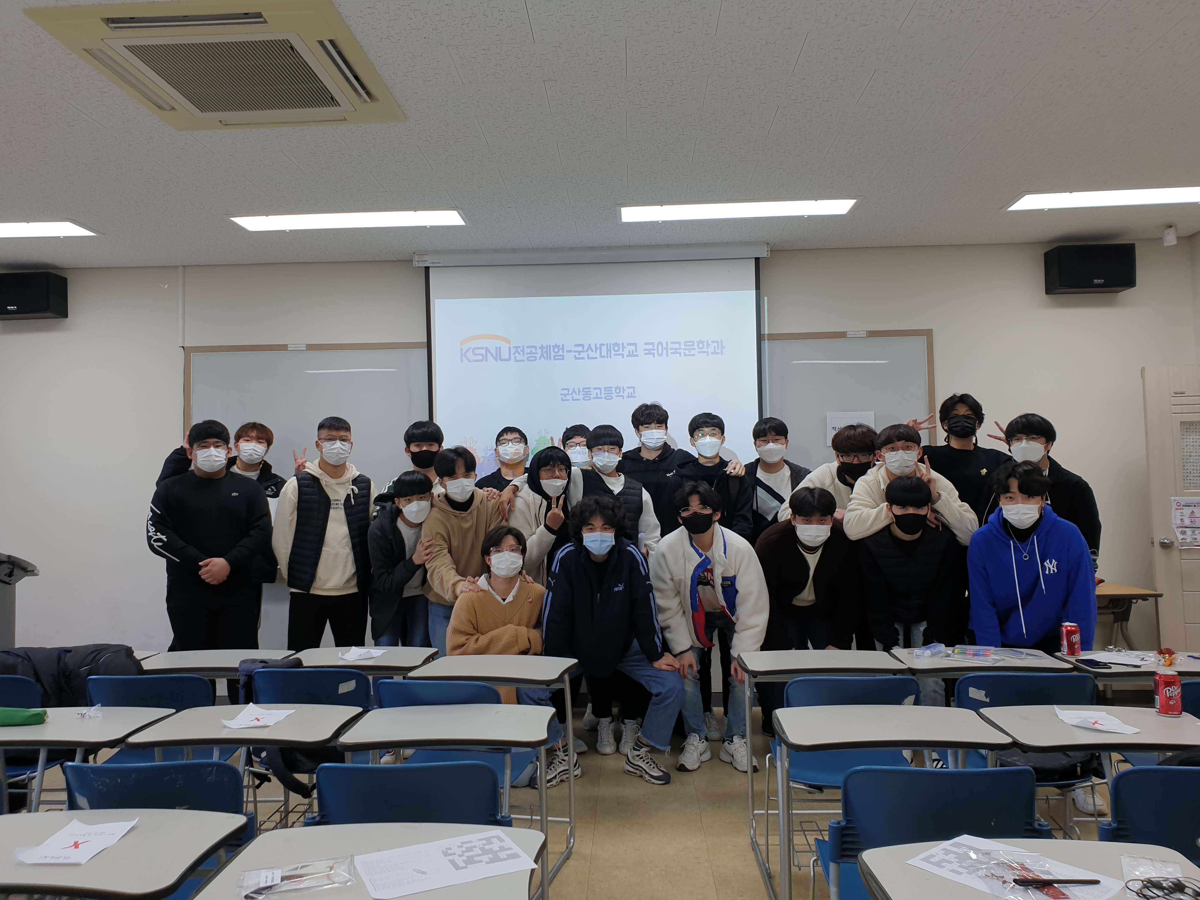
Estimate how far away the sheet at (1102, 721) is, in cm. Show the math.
Opposite edges: (1058, 717), (1139, 729)
True span ~ 23.6 cm
Apparent span = sqrt((1139 - 1058)**2 + (729 - 717)**2) = 82 px
Focal length ~ 900 px
Distance = focal length * true span / apparent span = 900 * 23.6 / 82 = 259.0 cm
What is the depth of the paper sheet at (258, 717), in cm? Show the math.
Opposite edges: (222, 719), (288, 715)
True span ~ 20.8 cm
Apparent span = sqrt((288 - 222)**2 + (719 - 715)**2) = 66 px
Distance = focal length * true span / apparent span = 900 * 20.8 / 66 = 283.6 cm
